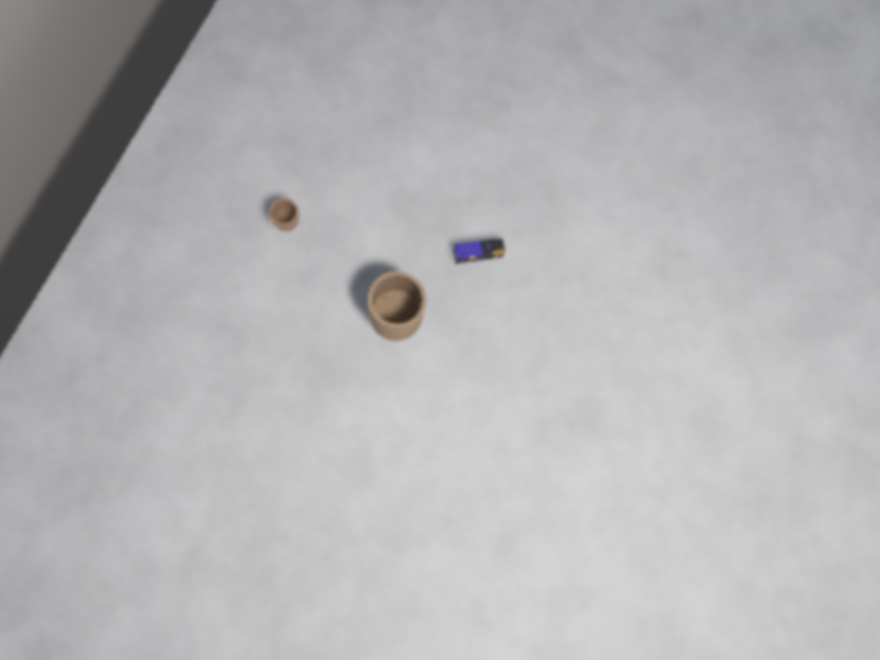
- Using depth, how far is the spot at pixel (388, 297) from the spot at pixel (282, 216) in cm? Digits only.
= 14.8
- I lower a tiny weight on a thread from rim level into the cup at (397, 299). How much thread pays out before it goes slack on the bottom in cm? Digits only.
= 5.9
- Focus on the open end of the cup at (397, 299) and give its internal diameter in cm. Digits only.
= 5.0
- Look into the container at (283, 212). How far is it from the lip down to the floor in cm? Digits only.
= 2.3
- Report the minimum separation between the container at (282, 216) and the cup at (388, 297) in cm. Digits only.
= 11.6
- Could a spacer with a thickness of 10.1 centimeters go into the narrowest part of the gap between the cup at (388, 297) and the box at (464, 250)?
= no
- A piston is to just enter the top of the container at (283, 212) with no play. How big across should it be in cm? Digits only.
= 2.6
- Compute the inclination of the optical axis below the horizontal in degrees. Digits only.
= 77
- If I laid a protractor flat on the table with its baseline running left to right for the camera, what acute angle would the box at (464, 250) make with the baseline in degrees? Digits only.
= 9
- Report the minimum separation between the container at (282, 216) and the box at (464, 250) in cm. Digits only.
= 16.9
